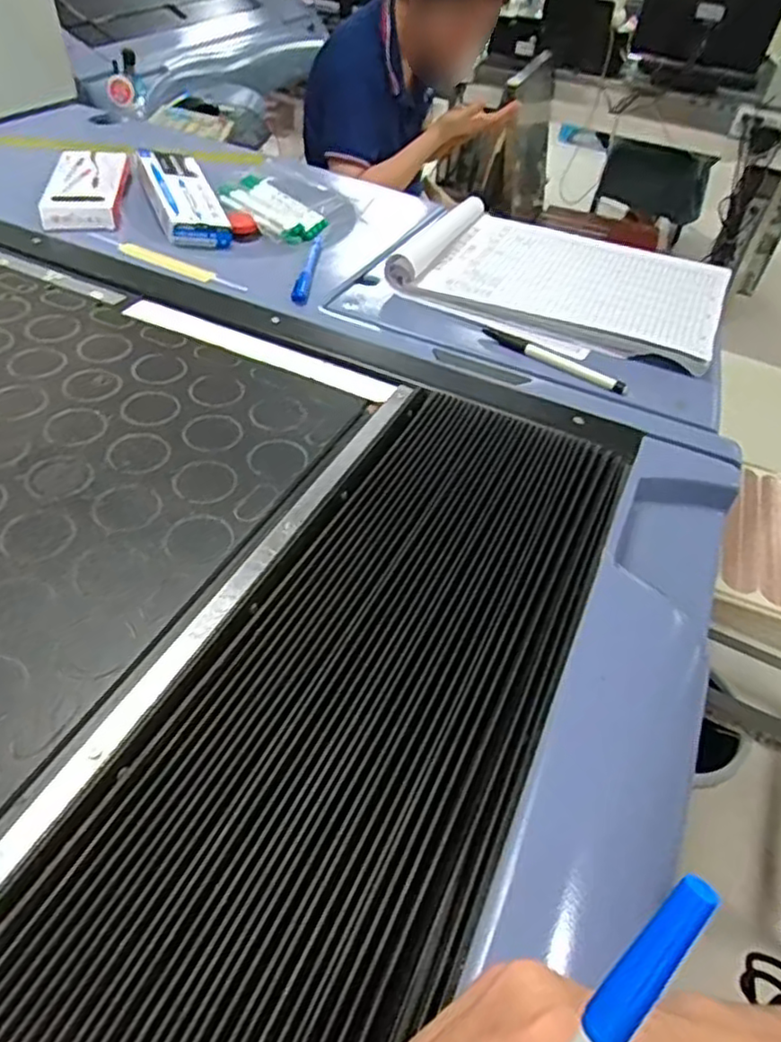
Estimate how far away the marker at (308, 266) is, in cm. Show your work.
Edge pixels: (319, 235), (296, 305)
True span across the view ≈ 7.3 cm
Span in pixels = √((319 - 296)² + (305 - 235)²) = 74 px
Focal length ≈ 670 px
Distance from the camera = focal length × true span / span in pixels = 670 × 7.3 / 74 = 66.1 cm
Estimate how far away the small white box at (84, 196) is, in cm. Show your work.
Edge pixels: (43, 190), (124, 190)
True span across the view ≈ 8.9 cm
Span in pixels = 124 - 43 = 81 px
Distance from the camera = focal length × true span / span in pixels = 670 × 8.9 / 81 = 73.6 cm
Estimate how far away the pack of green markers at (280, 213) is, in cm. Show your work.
Edge pixels: (230, 184), (312, 240)
True span across the view ≈ 11.9 cm
Span in pixels = √((312 - 230)² + (240 - 184)²) = 99 px
Distance from the camera = focal length × true span / span in pixels = 670 × 11.9 / 99 = 80.5 cm
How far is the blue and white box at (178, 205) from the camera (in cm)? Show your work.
Edge pixels: (158, 151), (207, 248)
True span across the view ≈ 12.3 cm
Span in pixels = √((207 - 158)² + (248 - 151)²) = 109 px
Distance from the camera = focal length × true span / span in pixels = 670 × 12.3 / 109 = 75.6 cm
